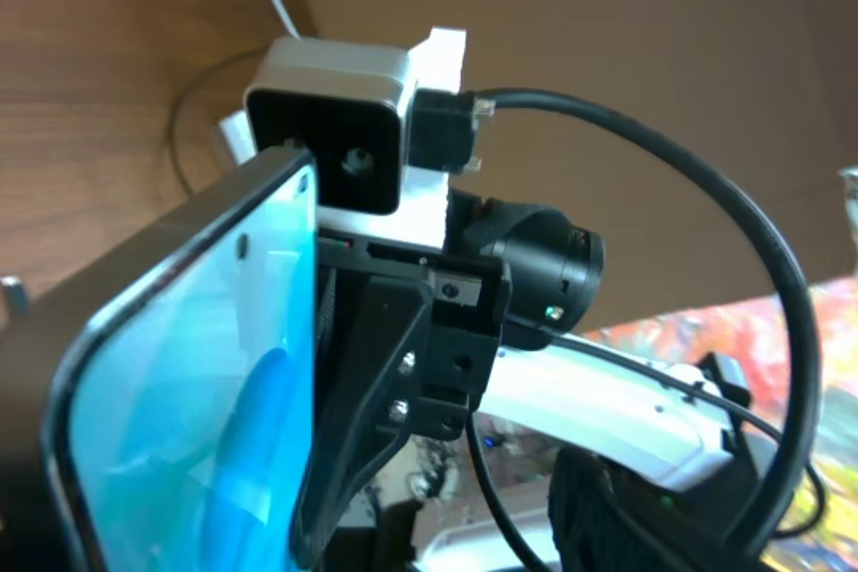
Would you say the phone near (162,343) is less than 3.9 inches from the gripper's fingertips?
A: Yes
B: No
A
